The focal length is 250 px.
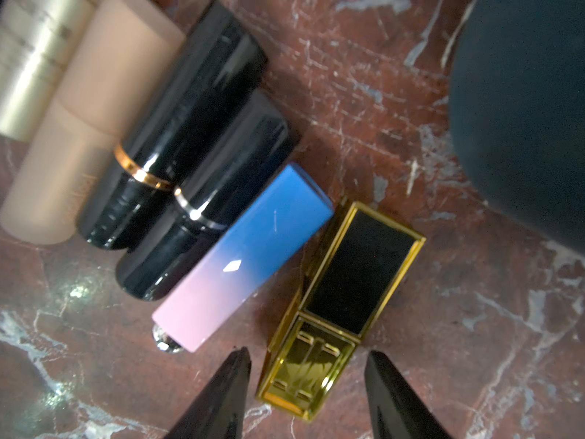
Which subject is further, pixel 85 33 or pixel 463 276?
pixel 463 276

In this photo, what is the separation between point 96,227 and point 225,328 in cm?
6.0

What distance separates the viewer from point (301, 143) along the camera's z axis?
0.283 ft

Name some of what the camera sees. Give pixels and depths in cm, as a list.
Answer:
- gold tube [23, 64]: 7.3 cm
- gold-and-black square lipstick [357, 266]: 7.2 cm
- blue-to-pink lipstick [243, 254]: 7.8 cm
- beige tube [88, 126]: 7.6 cm

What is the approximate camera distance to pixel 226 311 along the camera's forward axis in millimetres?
84

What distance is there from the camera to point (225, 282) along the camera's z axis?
0.081m

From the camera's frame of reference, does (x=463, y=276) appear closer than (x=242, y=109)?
No

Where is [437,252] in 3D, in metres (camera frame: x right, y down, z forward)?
(0.055, 0.012, 0.090)

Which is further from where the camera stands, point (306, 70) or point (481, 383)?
point (481, 383)

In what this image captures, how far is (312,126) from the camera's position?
84 millimetres

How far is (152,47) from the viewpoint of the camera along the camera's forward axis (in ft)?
0.226

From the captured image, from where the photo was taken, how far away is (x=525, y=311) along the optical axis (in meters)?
0.091

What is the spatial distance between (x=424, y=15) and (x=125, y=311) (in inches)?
6.05

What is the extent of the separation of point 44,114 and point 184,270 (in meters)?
0.059

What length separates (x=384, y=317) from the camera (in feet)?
0.325

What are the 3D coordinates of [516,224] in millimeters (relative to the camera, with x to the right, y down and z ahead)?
(81, 2, 84)

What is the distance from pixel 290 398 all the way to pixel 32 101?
119mm

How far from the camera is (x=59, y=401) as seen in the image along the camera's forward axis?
132mm
